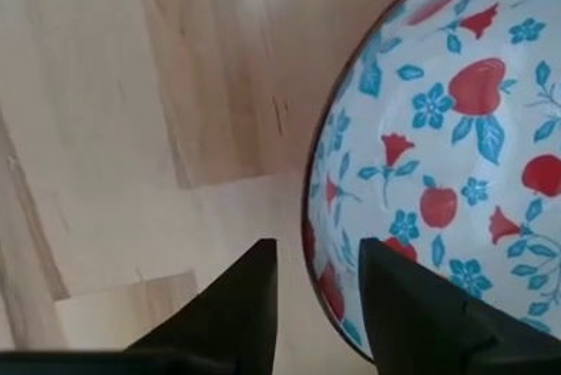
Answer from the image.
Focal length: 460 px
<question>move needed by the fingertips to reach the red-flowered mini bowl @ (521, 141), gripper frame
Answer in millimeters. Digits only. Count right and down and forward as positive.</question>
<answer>72, -15, 55</answer>
